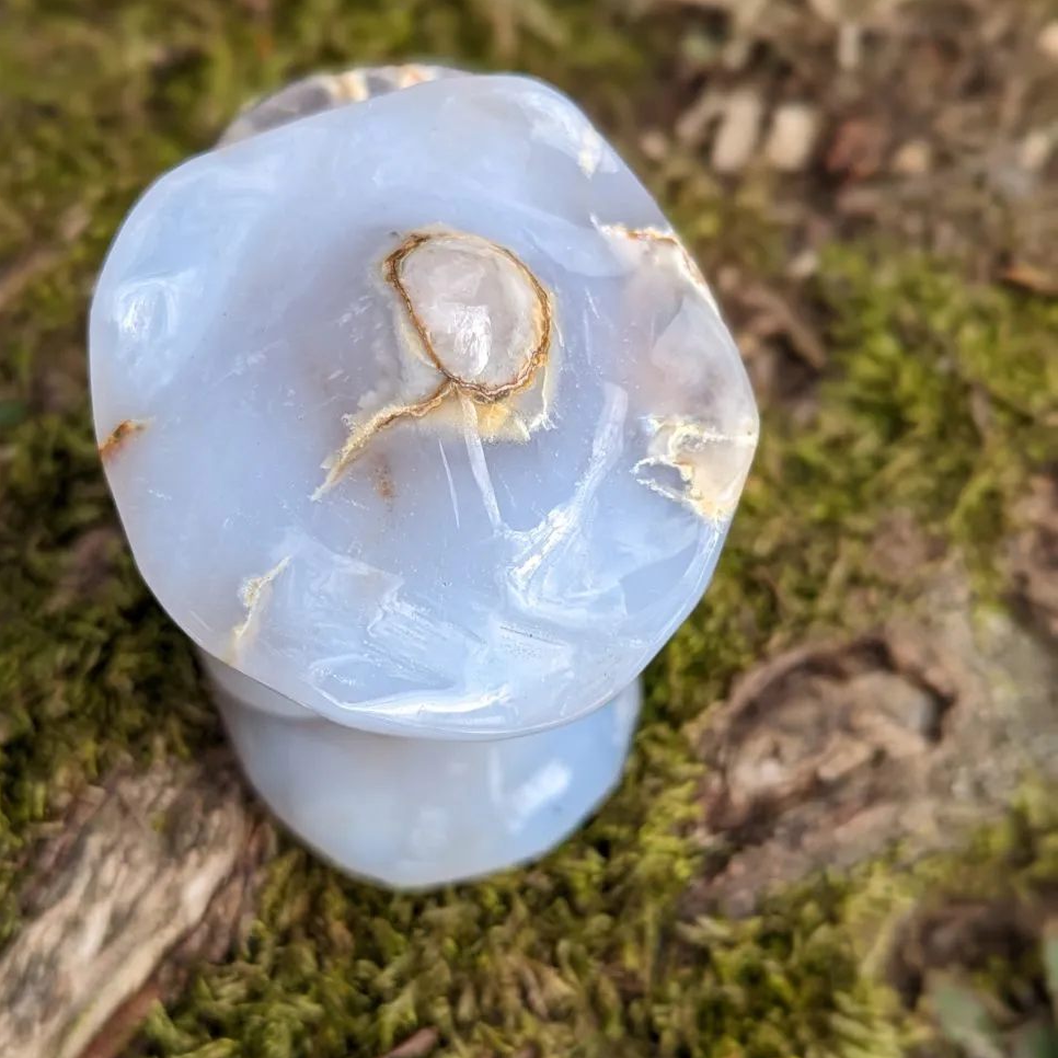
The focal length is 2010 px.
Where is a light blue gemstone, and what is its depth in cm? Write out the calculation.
Pixel: (439, 490)
Edges: (387, 94), (463, 874)
Size in pixels = sqrt((463 - 387)^2 + (874 - 94)^2) = 784 px
Actual size: about 4.7 cm
Distance from the camera = focal length * actual size / size in pixels = 2010 * 4.7 / 784 = 12.0 cm
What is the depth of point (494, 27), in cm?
18.8
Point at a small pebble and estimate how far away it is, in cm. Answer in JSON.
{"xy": [737, 130], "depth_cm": 18.4}
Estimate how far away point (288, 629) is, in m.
0.117
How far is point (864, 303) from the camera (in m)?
0.174
